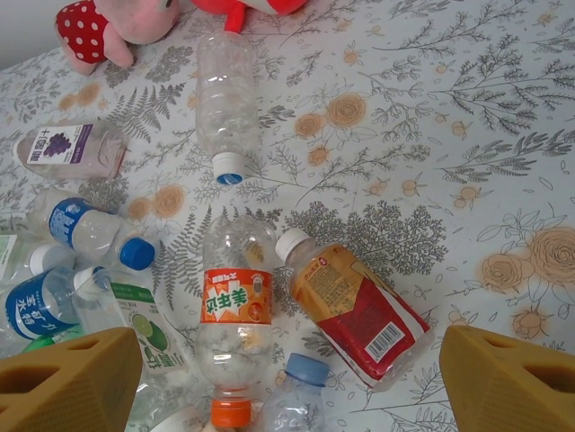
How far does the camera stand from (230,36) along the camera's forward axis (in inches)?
14.55

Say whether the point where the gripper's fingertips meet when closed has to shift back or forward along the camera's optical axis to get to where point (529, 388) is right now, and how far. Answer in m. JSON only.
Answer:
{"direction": "back", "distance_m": 0.031}

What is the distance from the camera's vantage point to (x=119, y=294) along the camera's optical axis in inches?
12.15

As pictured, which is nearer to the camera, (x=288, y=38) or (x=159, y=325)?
(x=159, y=325)

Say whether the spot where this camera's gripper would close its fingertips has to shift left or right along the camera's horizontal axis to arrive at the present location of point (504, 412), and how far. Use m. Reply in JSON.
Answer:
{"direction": "right", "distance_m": 0.042}

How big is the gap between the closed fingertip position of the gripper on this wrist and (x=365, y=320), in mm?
149

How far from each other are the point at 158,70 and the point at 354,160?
31.0 cm

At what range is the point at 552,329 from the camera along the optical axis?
244 millimetres

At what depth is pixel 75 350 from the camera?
77 millimetres

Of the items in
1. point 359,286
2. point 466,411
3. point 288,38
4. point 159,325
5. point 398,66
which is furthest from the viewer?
point 288,38

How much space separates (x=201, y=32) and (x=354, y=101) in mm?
251

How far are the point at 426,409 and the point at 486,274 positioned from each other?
0.360 ft

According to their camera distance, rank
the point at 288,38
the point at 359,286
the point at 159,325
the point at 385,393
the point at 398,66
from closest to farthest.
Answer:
the point at 359,286 → the point at 385,393 → the point at 159,325 → the point at 398,66 → the point at 288,38

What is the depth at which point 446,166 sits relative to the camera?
12.01 inches

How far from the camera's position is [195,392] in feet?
1.03

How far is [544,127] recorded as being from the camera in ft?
0.95

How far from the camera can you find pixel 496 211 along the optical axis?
11.04 inches

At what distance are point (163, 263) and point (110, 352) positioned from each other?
1.002ft

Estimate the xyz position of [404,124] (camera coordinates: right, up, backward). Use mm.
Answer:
(109, 85, -331)

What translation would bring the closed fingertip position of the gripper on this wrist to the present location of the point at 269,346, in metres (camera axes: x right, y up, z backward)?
(-0.015, -0.069, -0.184)

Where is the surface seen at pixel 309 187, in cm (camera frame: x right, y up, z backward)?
(2.0, 2.7, -34.3)

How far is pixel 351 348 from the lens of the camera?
0.756ft

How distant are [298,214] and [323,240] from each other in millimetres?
37

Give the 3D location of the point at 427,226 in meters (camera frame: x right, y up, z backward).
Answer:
(0.116, -0.009, -0.295)

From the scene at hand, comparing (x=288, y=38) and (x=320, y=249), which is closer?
(x=320, y=249)

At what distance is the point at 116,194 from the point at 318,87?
26.9 cm

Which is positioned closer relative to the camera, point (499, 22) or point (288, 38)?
point (499, 22)
